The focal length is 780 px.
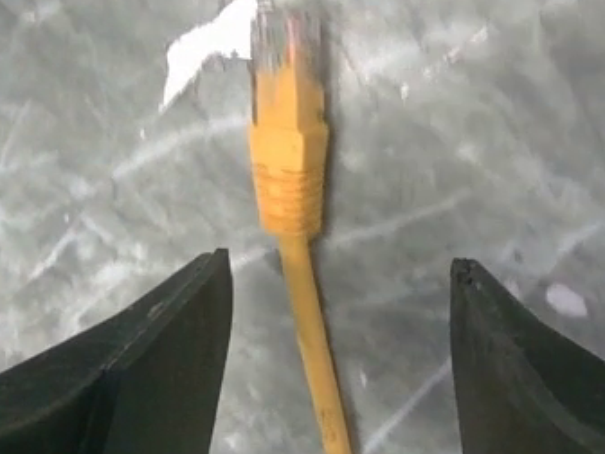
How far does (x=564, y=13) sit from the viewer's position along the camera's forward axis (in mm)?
130

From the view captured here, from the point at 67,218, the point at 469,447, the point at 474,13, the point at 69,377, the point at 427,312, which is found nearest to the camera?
the point at 69,377

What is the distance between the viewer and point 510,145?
0.141m

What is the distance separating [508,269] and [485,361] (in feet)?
0.178

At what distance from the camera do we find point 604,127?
13.4cm

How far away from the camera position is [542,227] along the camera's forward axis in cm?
14.4

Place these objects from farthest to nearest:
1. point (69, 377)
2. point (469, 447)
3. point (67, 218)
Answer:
point (67, 218) → point (469, 447) → point (69, 377)

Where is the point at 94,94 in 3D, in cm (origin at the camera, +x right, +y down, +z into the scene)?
(-4.4, -2.8, 16.7)

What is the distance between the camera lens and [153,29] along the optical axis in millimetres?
158

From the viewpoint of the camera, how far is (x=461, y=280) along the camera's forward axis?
12.8 centimetres

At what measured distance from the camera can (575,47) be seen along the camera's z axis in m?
0.131

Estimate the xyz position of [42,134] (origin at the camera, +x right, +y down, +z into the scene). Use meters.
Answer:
(-0.057, -0.021, 0.175)

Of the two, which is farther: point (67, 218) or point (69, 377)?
point (67, 218)

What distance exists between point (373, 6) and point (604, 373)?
8.1 centimetres

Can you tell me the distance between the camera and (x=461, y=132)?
0.470 feet

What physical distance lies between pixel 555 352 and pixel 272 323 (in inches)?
3.38

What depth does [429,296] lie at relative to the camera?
15.7cm

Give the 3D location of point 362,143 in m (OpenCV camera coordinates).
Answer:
(0.012, -0.016, 0.151)

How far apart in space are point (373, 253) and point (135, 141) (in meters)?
0.056

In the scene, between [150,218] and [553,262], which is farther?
[150,218]

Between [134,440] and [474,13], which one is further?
[474,13]

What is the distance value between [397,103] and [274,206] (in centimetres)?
3.1

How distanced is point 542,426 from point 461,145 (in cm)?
8.1
